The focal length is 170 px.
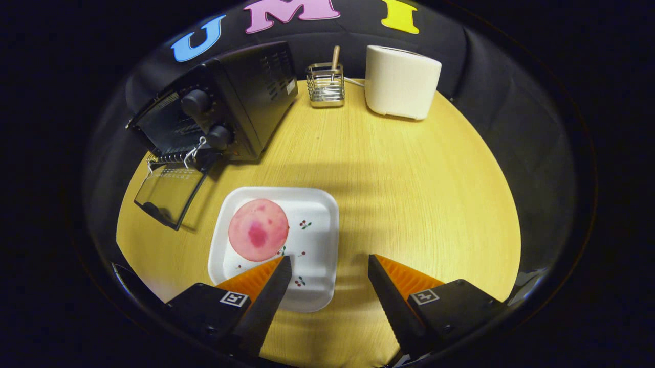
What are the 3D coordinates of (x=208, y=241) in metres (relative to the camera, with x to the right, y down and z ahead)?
(-0.176, 0.083, 0.180)

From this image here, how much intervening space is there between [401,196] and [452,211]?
0.256 feet

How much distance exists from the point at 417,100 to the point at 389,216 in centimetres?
23.7

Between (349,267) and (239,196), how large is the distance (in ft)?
0.572

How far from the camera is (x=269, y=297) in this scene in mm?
80

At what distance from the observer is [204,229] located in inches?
7.49

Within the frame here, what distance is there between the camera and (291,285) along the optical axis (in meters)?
0.148

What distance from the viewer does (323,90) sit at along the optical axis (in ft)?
0.978

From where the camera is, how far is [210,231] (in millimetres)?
188

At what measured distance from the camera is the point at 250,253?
6.59 inches

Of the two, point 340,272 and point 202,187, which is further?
point 202,187

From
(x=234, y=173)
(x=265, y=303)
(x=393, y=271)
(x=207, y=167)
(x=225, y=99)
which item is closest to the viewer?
(x=265, y=303)

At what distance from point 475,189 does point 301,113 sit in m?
0.367

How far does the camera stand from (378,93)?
0.761ft

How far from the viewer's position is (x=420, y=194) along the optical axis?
0.197 meters

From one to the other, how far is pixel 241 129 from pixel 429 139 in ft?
0.982

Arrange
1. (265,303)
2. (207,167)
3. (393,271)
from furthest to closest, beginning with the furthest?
(207,167)
(393,271)
(265,303)

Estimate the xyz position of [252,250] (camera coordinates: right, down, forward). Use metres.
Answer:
(-0.093, 0.081, 0.169)

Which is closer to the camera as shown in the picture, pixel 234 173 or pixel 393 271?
pixel 393 271

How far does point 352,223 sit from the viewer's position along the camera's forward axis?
0.185 meters

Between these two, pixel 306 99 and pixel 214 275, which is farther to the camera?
pixel 306 99

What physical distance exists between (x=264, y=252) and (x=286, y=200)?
79 mm

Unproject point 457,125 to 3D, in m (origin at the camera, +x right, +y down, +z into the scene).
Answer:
(0.288, -0.170, 0.275)
